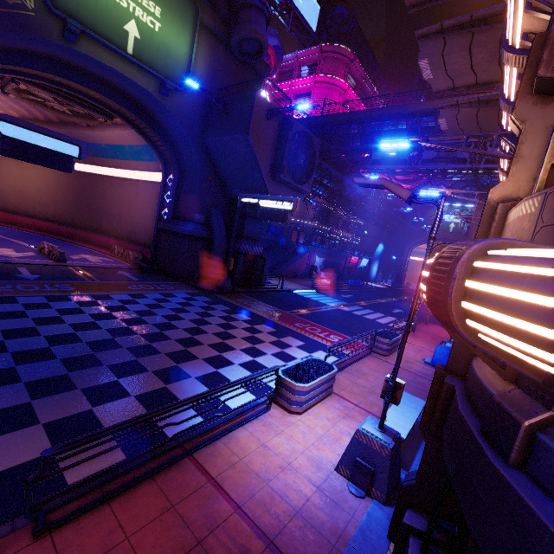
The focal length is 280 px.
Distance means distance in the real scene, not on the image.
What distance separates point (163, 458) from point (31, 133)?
584 inches

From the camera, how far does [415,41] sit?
2493 inches

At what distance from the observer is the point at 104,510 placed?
13.6 feet

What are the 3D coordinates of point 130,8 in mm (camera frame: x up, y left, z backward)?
(14577, 7958, -15023)

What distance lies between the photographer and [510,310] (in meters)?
1.72

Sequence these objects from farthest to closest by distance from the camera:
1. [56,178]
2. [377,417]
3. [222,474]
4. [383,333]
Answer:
[56,178] > [383,333] > [377,417] > [222,474]

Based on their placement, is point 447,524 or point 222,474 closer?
point 447,524

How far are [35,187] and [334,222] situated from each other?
46539mm

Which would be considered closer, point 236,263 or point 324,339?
point 324,339

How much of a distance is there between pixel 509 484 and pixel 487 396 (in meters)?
1.00

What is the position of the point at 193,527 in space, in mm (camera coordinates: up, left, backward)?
(-3753, 1251, -4148)

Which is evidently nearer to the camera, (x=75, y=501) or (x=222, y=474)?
(x=75, y=501)

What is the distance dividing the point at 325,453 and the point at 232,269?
17814 mm

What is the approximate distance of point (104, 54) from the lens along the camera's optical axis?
15.1m

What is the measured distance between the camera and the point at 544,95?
11.6 feet

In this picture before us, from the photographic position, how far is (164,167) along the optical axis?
77.9ft

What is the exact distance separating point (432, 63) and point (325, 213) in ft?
138

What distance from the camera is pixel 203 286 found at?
2048 cm

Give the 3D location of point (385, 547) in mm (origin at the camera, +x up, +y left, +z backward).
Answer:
(-4311, -1731, -4414)

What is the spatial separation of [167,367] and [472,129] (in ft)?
63.7

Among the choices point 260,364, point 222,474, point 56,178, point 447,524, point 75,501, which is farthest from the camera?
point 56,178

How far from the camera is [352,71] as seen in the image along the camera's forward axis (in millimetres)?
47969

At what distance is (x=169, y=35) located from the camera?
55.1ft
